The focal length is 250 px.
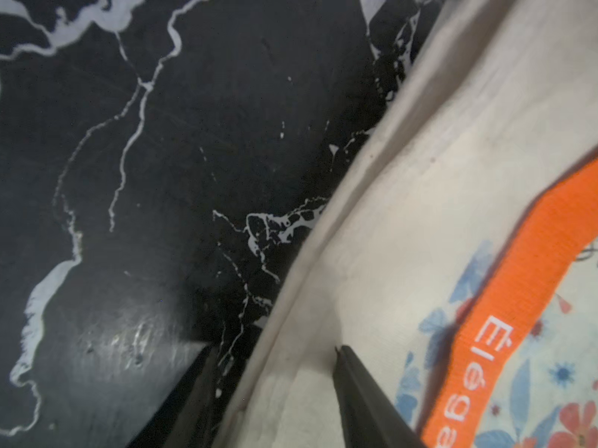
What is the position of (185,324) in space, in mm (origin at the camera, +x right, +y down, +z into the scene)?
(-45, 37, 96)

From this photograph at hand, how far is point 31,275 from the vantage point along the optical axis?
0.250 ft

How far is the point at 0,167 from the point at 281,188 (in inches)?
3.49

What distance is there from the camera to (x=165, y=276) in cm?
9.0

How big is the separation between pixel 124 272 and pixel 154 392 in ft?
0.161

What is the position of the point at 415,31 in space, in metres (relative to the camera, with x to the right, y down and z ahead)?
(0.044, -0.069, 0.099)

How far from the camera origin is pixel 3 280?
0.243 feet

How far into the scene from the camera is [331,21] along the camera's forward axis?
9.0 centimetres

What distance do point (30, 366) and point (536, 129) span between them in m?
0.197

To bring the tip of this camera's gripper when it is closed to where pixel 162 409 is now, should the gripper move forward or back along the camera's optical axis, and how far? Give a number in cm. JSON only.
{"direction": "back", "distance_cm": 3.3}

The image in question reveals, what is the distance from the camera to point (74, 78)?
70mm

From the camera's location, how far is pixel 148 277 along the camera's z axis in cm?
8.8

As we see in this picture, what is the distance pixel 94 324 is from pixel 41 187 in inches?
1.88

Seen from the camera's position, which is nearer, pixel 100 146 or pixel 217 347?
pixel 100 146

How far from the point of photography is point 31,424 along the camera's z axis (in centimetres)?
8.6

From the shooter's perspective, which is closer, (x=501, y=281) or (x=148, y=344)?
(x=148, y=344)

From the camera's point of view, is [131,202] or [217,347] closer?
[131,202]

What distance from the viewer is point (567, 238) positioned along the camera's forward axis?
0.118 m

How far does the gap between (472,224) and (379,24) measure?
8.1 centimetres

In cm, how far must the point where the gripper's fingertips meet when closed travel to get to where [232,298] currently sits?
2.8

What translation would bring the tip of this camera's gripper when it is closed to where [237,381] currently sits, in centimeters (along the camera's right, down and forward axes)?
(-1.9, 1.5, 1.2)

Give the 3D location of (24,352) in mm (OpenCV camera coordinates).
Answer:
(-96, 42, 80)

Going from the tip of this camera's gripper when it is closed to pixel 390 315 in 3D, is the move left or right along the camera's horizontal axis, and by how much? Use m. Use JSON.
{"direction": "right", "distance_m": 0.046}

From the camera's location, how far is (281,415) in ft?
0.331

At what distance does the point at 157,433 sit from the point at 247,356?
2.05 inches
